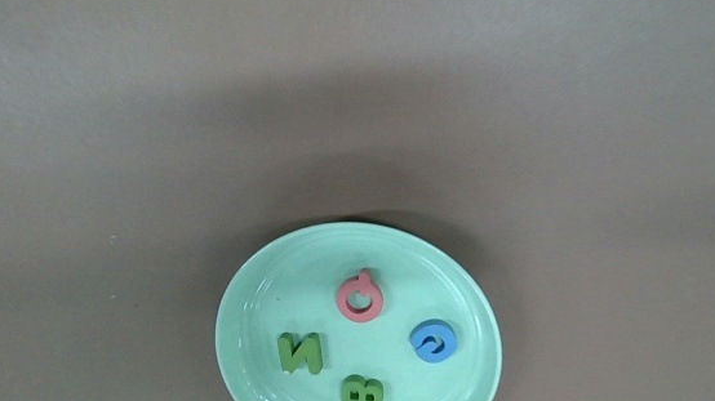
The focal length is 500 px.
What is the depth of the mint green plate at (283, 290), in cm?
34.6
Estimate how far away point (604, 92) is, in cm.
29.6
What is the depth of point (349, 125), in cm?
31.7
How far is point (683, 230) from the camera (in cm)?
32.0
